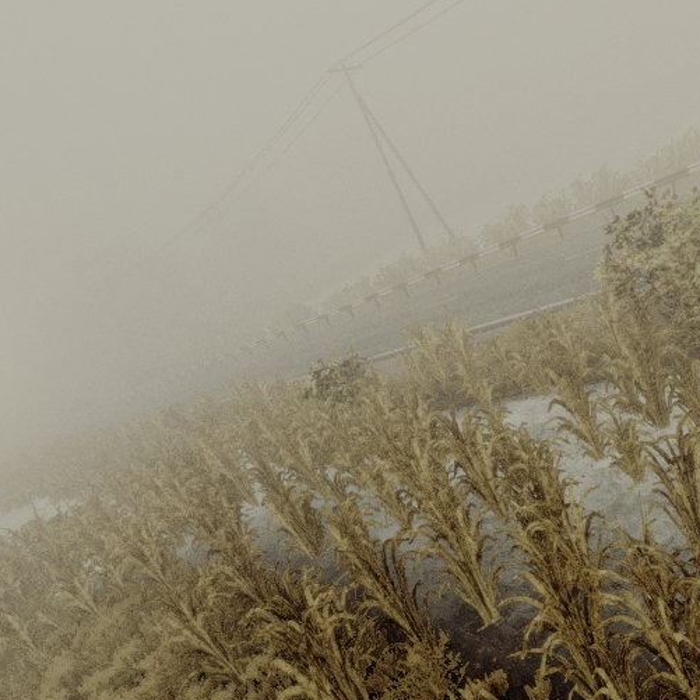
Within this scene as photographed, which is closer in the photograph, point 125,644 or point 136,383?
point 125,644

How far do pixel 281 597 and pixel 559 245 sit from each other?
16691 mm

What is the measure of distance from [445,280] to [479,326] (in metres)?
9.59

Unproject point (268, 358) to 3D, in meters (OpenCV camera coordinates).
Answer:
(-4.65, 0.56, 26.79)

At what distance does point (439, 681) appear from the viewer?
14.5ft

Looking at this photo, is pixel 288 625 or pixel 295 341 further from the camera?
pixel 295 341

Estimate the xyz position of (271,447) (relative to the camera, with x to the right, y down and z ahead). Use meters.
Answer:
(-2.07, 2.67, 12.14)

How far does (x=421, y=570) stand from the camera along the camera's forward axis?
640 cm

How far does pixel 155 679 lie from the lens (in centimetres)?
666

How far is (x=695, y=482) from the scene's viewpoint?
4.27 m

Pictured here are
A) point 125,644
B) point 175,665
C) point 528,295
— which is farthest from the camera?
point 528,295

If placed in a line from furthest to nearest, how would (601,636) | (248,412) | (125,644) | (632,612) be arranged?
(248,412), (125,644), (632,612), (601,636)

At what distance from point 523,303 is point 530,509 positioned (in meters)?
10.0

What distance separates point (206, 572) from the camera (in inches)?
292

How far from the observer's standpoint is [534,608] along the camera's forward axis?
493 cm

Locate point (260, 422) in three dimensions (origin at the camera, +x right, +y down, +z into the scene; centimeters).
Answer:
(-240, 201, 1236)

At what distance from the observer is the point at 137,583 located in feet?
31.9

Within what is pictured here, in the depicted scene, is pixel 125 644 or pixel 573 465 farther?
pixel 125 644

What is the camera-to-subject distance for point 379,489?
681cm

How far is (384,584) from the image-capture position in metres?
4.60
